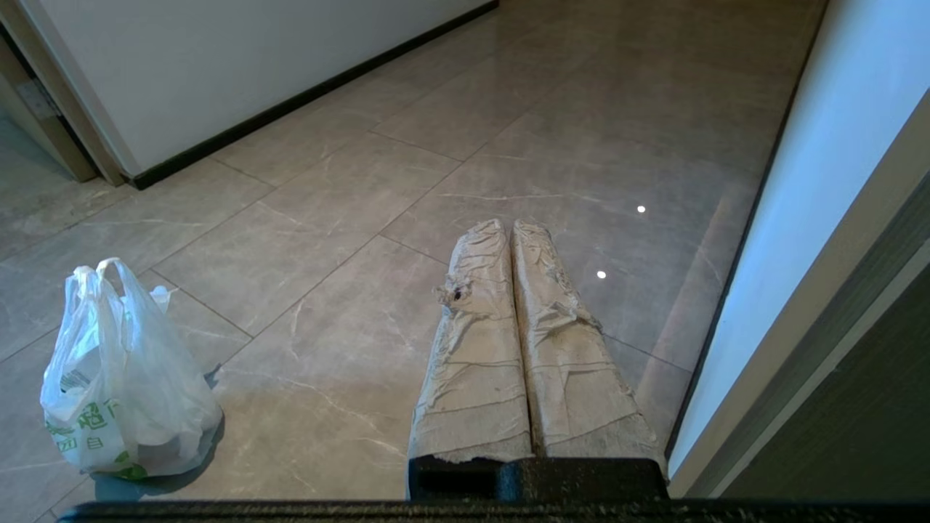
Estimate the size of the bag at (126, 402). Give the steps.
Actual span ~ 33.8 cm
Edge pixels: (69, 277), (159, 474)
Span in the image = sqrt((159 - 69)**2 + (474 - 277)**2) = 217 px
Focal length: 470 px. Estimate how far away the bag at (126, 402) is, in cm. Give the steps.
Distance = focal length * actual span / span in the image = 470 * 33.8 / 217 = 73.2 cm
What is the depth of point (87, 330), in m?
0.664
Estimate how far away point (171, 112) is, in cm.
143.9
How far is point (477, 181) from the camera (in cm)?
141.1
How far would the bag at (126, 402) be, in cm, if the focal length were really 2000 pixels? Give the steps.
Distance = focal length * actual span / span in the image = 2000 * 33.8 / 217 = 311.5 cm
